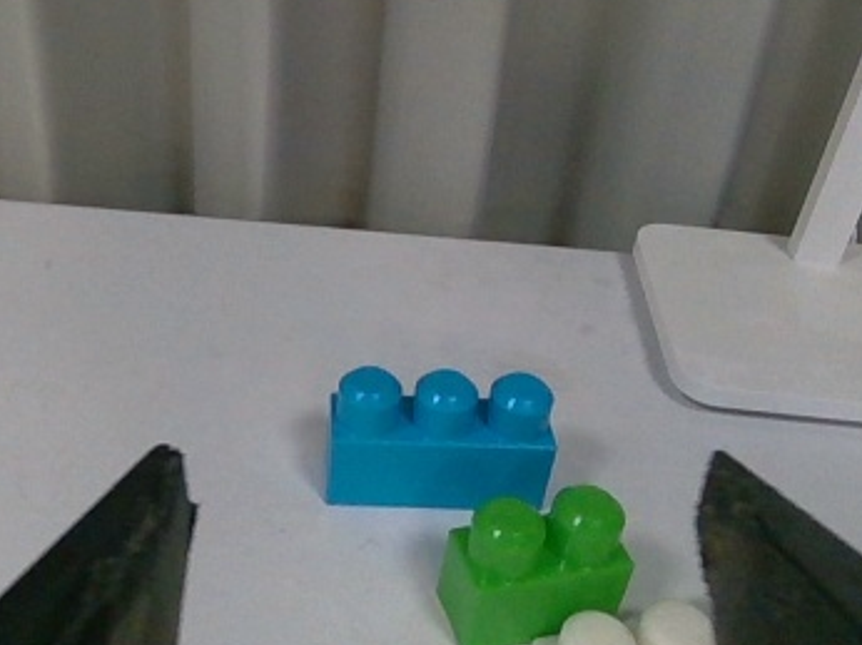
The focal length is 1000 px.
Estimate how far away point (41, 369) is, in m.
0.517
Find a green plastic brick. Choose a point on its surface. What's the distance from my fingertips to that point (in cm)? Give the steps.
Where the fingertips would meet: pixel (438, 476), depth ≈ 10.2 cm
Green plastic brick: pixel (519, 569), depth ≈ 35.1 cm
Forward = object depth − fingertip depth = 35.1 − 10.2 = 24.9 cm
Right of the fingertips ≈ 5.4 cm
Down from the fingertips ≈ 7.8 cm
Total distance = √(forward² + right² + down²) = √(24.9² + 5.4² + 7.8²) = 26.6 cm
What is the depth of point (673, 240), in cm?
65.5
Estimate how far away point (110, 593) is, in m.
0.075
